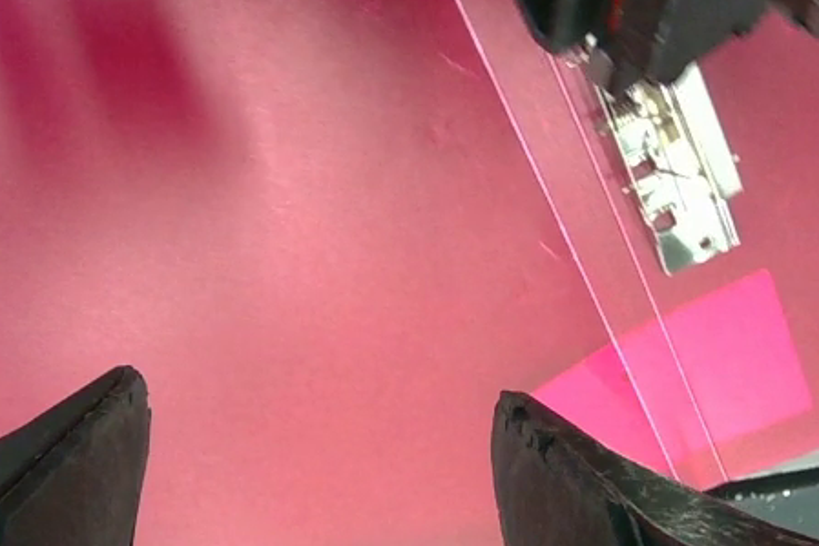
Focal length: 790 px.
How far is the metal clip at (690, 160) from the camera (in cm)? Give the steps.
Actual size ≈ 3.3 cm
Endpoints: (630, 181), (729, 148)
Size in the image = √((729 − 630)² + (181 − 148)²) = 104 px
Distance from the camera = focal length × actual size ÷ size in the image = 790 × 3.3 ÷ 104 = 25.1 cm
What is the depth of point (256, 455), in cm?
31.9
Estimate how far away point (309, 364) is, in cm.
29.9
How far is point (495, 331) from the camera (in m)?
0.296
